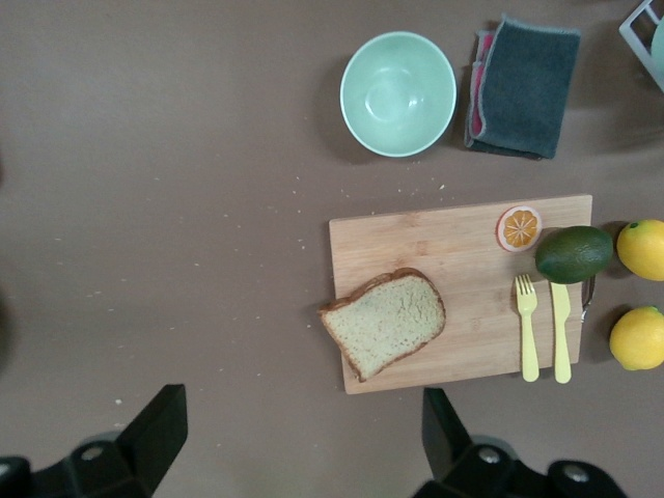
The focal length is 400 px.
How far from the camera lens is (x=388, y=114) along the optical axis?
1.478 feet

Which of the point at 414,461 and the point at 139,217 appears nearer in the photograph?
the point at 139,217

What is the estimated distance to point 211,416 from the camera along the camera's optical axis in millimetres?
549

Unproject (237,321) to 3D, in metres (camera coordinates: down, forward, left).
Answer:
(0.090, 0.516, 0.125)

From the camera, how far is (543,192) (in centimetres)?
50.2

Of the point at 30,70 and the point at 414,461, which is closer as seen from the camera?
the point at 30,70

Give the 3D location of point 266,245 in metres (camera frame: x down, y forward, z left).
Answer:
(-0.007, 0.493, 0.084)

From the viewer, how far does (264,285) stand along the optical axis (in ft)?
1.66

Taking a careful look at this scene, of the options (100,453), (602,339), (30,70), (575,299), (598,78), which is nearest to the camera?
(100,453)

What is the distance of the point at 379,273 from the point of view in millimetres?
498

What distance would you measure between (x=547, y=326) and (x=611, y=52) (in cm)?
34.3

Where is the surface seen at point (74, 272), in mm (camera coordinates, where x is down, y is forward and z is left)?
(26, 483, 316)

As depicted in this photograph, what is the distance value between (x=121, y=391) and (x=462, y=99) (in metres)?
0.57

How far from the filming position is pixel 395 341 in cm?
50.5

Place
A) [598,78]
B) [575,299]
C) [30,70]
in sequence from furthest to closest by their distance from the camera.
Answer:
[575,299] → [598,78] → [30,70]

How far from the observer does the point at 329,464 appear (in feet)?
1.92

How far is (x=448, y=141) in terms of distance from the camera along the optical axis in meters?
0.48

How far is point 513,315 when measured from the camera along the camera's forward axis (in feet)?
1.73

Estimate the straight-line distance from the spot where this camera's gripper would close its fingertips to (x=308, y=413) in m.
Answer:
0.43

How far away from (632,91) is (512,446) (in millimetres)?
509

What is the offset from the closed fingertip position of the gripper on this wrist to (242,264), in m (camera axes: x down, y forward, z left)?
(-0.043, 0.333, 0.103)

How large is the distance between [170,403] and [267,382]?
1.401 ft

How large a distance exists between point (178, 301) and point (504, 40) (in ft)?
1.59

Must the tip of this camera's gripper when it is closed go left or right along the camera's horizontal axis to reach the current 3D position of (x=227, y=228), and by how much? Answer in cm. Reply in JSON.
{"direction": "left", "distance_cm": 11.8}

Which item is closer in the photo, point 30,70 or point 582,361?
point 30,70

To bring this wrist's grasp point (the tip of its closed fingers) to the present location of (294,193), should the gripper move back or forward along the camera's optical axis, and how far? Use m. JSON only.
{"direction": "forward", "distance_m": 0.315}

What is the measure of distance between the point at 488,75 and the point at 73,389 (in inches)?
25.20
